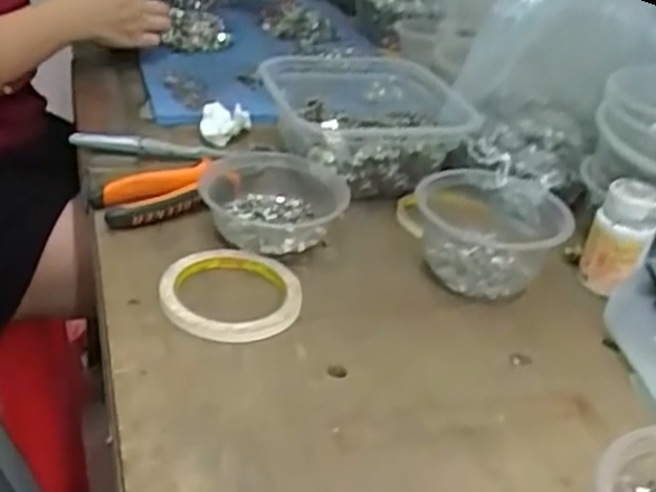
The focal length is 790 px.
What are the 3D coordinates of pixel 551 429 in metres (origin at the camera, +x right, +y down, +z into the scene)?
(0.136, 0.112, 0.486)

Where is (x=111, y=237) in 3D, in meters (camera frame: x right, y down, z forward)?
(-0.165, -0.006, 0.601)

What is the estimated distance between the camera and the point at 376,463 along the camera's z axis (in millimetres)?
442

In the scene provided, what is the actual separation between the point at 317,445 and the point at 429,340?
0.130m

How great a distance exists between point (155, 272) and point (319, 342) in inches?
5.33

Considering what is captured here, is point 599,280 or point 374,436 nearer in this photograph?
point 374,436

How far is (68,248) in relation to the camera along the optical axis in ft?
2.734

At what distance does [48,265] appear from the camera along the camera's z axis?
84.9 cm

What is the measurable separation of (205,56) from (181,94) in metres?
0.138

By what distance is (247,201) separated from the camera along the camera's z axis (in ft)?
2.088

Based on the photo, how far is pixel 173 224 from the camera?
2.054 ft

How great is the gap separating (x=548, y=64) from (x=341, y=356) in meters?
0.374

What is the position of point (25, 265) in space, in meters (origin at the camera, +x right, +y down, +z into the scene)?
(-0.333, 0.022, 0.867)

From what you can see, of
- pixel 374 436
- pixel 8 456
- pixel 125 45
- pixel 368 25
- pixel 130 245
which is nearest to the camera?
pixel 374 436

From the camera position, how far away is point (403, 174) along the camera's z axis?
69.2cm

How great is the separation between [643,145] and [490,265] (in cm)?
15.3

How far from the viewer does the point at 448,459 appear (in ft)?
1.495

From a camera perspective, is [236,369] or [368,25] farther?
[368,25]

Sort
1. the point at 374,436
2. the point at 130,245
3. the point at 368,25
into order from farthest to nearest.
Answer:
the point at 368,25 > the point at 130,245 > the point at 374,436

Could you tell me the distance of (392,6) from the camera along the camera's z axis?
109.6 centimetres

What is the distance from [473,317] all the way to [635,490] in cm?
20.1

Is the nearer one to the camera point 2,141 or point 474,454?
point 474,454

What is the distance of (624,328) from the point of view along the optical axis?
1.878 ft
